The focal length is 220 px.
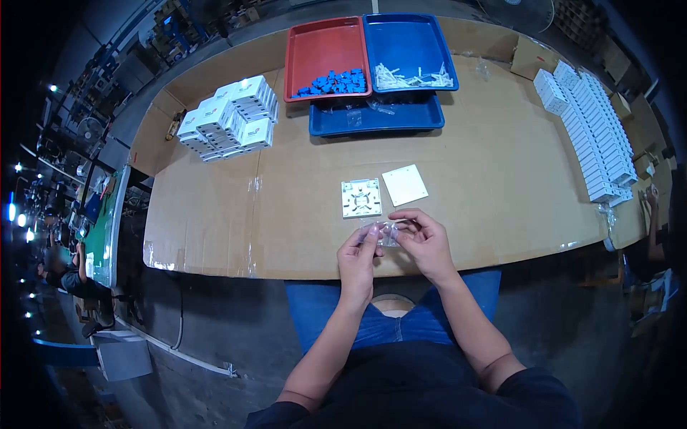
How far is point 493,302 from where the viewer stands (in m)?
0.450

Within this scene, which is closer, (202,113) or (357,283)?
(357,283)

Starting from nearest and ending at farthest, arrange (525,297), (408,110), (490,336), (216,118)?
(490,336) < (216,118) < (408,110) < (525,297)

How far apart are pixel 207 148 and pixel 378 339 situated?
707mm

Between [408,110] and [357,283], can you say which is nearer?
[357,283]

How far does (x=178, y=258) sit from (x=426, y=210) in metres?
0.746

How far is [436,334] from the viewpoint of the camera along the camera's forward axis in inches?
16.10

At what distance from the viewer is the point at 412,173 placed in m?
0.508

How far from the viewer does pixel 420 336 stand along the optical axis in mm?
413

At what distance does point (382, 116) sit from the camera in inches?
21.67

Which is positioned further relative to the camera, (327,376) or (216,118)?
(216,118)

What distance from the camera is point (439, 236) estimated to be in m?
0.346

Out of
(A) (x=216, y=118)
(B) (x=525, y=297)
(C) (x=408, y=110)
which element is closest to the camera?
(A) (x=216, y=118)

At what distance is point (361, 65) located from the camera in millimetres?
520

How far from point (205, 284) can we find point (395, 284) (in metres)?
1.270

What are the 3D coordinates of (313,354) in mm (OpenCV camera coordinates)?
(-65, 244, 344)

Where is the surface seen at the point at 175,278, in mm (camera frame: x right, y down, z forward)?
(-1377, 457, 1298)

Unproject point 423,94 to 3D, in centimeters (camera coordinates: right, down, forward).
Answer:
(21.9, -37.6, 55.3)

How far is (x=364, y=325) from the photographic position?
1.538 feet

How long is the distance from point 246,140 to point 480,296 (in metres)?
0.750

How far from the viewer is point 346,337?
14.07 inches

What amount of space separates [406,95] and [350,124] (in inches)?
7.71

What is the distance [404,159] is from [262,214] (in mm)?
385
